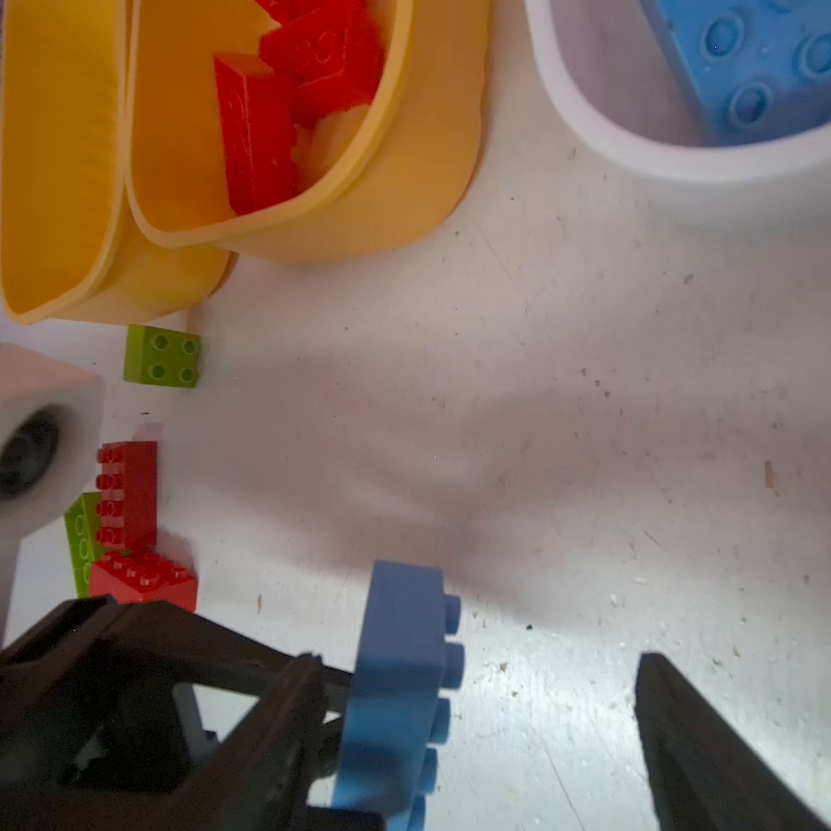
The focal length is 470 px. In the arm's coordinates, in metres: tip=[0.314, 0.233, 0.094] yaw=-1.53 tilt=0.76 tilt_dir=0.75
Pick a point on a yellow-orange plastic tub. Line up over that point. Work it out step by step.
Yellow-orange plastic tub: pixel (391, 160)
Going straight down, the gripper lands at: (588, 585)
Gap right in the image ~ -0.043 m
Gap up in the image ~ 0.130 m
Image right, in the arm's axes = (cos(yaw), sin(yaw)) = (cos(-1.53), sin(-1.53)) = (0.041, -0.999)
Image up, in the arm's axes = (-sin(yaw), cos(yaw)) = (0.999, 0.041)
Move = gap right * image right + gap up * image up = -0.043 * (0.041, -0.999) + 0.130 * (0.999, 0.041) = (0.128, 0.048) m
Target = tip + move = (0.314, 0.233) + (0.128, 0.048) = (0.442, 0.281) m
Distance to move = sqrt(0.128**2 + 0.048**2) = 0.137 m
Lined up to begin with (within 0.02 m)? 0.137 >= 0.02, so no
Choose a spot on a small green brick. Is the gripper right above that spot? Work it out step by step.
Small green brick: pixel (161, 350)
Going straight down, the gripper lands at: (588, 585)
Gap right in the image ~ -0.241 m
Gap up in the image ~ 0.101 m
Image right, in the arm's axes = (cos(yaw), sin(yaw)) = (cos(-1.53), sin(-1.53)) = (0.041, -0.999)
Image up, in the arm's axes = (-sin(yaw), cos(yaw)) = (0.999, 0.041)
Move = gap right * image right + gap up * image up = -0.241 * (0.041, -0.999) + 0.101 * (0.999, 0.041) = (0.091, 0.245) m
Target = tip + move = (0.314, 0.233) + (0.091, 0.245) = (0.405, 0.478) m
Distance to move = sqrt(0.091**2 + 0.245**2) = 0.261 m
Lined up (within 0.02 m)? 0.261 >= 0.02, so no
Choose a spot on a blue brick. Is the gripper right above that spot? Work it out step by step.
Blue brick: pixel (765, 61)
Going straight down, the gripper lands at: (588, 585)
Gap right in the image ~ 0.058 m
Gap up in the image ~ 0.133 m
Image right, in the arm's axes = (cos(yaw), sin(yaw)) = (cos(-1.53), sin(-1.53)) = (0.041, -0.999)
Image up, in the arm's axes = (-sin(yaw), cos(yaw)) = (0.999, 0.041)
Move = gap right * image right + gap up * image up = 0.058 * (0.041, -0.999) + 0.133 * (0.999, 0.041) = (0.135, -0.052) m
Target = tip + move = (0.314, 0.233) + (0.135, -0.052) = (0.449, 0.181) m
Distance to move = sqrt(0.135**2 + (-0.052)**2) = 0.145 m
Lined up (within 0.02 m)? 0.145 >= 0.02, so no
